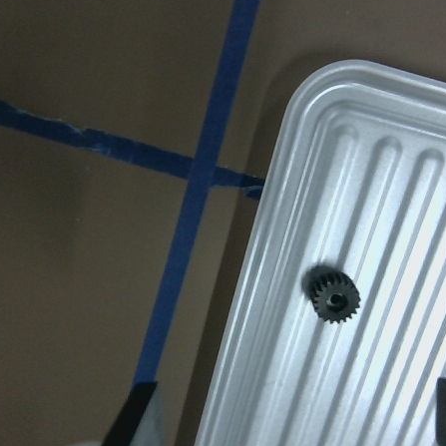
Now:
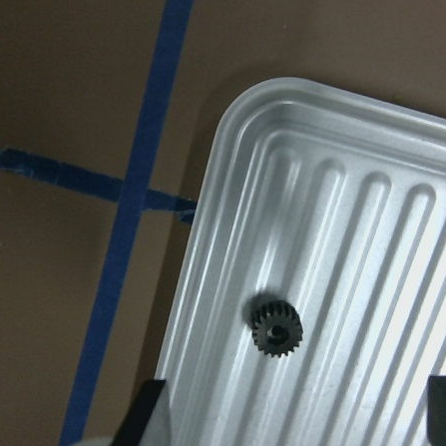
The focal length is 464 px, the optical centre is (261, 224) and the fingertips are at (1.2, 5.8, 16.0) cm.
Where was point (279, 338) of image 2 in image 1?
[338, 305]
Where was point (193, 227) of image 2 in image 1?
[260, 204]
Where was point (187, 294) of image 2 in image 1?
[252, 266]
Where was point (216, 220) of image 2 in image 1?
[279, 196]
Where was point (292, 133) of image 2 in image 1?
[353, 112]
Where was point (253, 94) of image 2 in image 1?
[320, 76]
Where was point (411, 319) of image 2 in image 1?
out of view
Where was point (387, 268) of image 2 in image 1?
[438, 240]
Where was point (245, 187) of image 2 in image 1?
[307, 164]
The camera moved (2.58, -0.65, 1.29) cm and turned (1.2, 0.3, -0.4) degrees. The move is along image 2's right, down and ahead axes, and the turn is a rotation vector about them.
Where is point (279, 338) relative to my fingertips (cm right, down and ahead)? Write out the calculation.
In image 1: (338, 305)
Lens distortion: small
With the camera's turn undone = (338, 305) rotated by (-1.2, -0.3, 0.4) degrees = (335, 316)
Disparity in x = 335 - 279 = 56 px
Pixels from centre = 335 - 261 = 74 px
Depth = (focal length * move right - pixels from centre * move ahead) / disparity = (464 * 2.58 - 74 * 1.29) / 56 = (1197.12 - 95.46) / 56 = 1101.66 / 56 = 19.7 cm
Right of the camera = (x - centre x) * depth / focal length = (279 - 261) * 19.7 / 464 = 0.8 cm
Down from the camera = (y - centre y) * depth / focal length = (338 - 224) * 19.7 / 464 = 4.8 cm
Offset = (right, down, depth) - fingertips = (0.8, 4.8, 19.7) - (1.2, 5.8, 16.0) = (-0.4, -1.0, 3.7) cm
Between the fingers? no
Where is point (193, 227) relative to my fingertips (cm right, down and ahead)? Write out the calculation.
In image 1: (260, 204)
Lens distortion: small
With the camera's turn undone = (260, 204) rotated by (-1.2, -0.3, 0.4) degrees = (258, 214)
Disparity in x = 258 - 193 = 65 px
Pixels from centre = 258 - 261 = -3 px
Depth = (focal length * move right - pixels from centre * move ahead) / disparity = (464 * 2.58 - (-3) * 1.29) / 65 = (1197.12 - (-3.87)) / 65 = 1200.99 / 65 = 18.5 cm
Right of the camera = (x - centre x) * depth / focal length = (193 - 261) * 18.5 / 464 = -2.7 cm
Down from the camera = (y - centre y) * depth / focal length = (227 - 224) * 18.5 / 464 = 0.1 cm
Offset = (right, down, depth) - fingertips = (-2.7, 0.1, 18.5) - (1.2, 5.8, 16.0) = (-3.9, -5.7, 2.5) cm
Between the fingers? no
